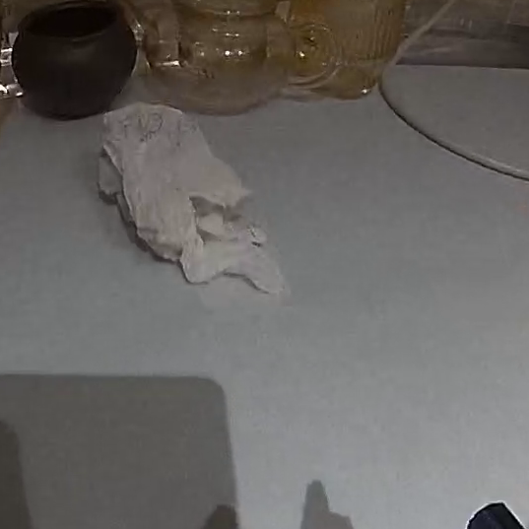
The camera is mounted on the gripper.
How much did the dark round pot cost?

Can't tell from the photo.

How wide is the crumpled white tissue seen at (x=188, y=209), for grasping purposes? A rough figure will do.

51 mm

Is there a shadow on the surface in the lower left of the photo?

Yes, a large dark shadow falls there.

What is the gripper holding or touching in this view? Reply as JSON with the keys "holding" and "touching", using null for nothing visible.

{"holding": null, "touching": null}

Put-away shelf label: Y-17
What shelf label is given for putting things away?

Y-17

